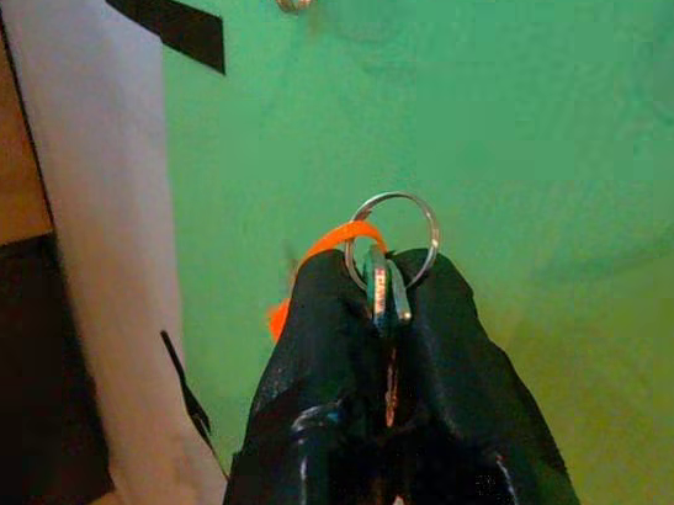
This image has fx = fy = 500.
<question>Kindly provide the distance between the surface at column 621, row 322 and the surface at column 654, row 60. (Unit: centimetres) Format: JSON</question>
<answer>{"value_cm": 4.5}</answer>
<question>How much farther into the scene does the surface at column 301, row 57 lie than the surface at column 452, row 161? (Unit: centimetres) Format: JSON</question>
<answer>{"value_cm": 2.9}</answer>
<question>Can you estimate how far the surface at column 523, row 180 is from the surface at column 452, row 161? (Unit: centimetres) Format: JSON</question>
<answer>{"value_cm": 1.5}</answer>
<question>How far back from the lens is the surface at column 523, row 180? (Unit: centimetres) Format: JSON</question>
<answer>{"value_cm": 9.4}</answer>
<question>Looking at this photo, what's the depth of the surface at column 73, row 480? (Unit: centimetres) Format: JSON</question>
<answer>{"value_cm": 87.1}</answer>
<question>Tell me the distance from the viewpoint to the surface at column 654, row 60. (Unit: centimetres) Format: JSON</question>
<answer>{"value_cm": 7.2}</answer>
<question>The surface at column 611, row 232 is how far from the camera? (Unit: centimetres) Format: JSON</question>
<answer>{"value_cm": 8.6}</answer>
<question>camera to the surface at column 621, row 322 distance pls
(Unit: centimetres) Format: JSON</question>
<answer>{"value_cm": 9.0}</answer>
